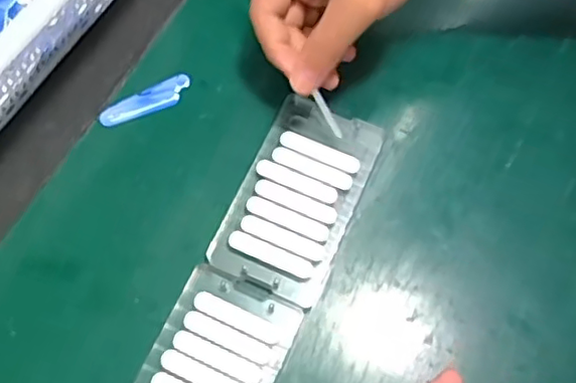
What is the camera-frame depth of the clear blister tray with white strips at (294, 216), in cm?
37.2
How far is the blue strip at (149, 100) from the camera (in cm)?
39.8
